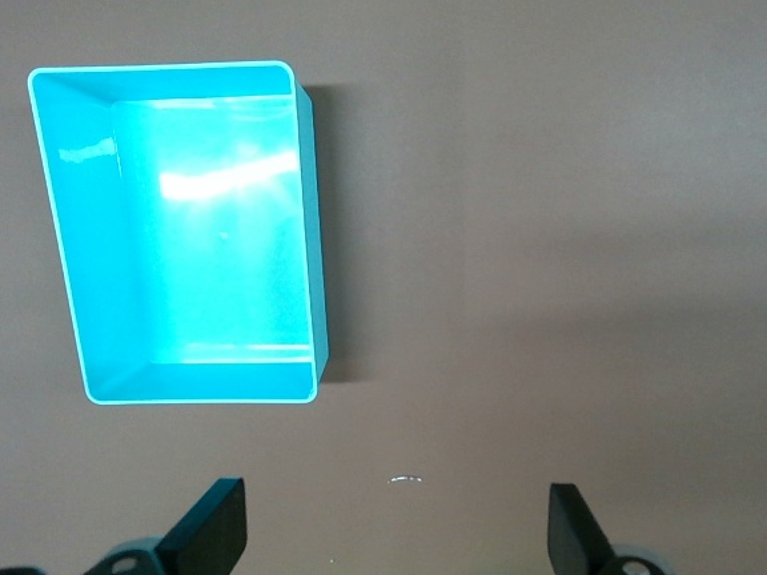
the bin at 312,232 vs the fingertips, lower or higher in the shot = higher
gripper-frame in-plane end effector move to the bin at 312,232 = 113 mm to the left; 117 mm up
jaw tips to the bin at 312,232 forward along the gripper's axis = 383 mm
